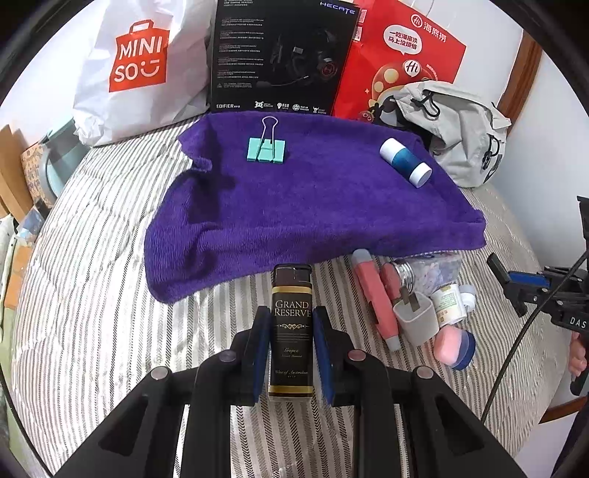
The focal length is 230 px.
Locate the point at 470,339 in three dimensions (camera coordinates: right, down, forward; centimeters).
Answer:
(15.5, 7.3, 14.0)

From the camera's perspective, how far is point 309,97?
1.034 ft

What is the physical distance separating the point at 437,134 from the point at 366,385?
0.369 m

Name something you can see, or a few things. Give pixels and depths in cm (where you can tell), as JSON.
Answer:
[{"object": "black box", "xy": [280, 55]}, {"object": "towel", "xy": [313, 206], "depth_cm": 21.4}]

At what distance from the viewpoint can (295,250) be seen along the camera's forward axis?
0.537ft

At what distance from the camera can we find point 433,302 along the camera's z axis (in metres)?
0.169

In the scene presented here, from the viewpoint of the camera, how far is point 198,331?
0.141m

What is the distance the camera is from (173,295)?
14.4 cm

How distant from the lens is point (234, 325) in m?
0.147

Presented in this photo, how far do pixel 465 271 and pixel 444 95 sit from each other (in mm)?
271

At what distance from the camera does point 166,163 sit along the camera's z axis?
233 mm

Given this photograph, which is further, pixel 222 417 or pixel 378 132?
pixel 378 132

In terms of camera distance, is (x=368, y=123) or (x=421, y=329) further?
(x=368, y=123)

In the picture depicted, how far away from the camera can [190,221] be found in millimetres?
144

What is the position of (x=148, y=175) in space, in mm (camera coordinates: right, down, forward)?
(-169, -94, 217)

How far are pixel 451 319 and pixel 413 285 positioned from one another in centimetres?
5.0

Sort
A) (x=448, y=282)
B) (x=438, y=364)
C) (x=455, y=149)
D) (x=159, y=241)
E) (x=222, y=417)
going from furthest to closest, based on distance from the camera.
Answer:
(x=455, y=149), (x=448, y=282), (x=438, y=364), (x=159, y=241), (x=222, y=417)

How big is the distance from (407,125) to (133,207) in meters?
0.467
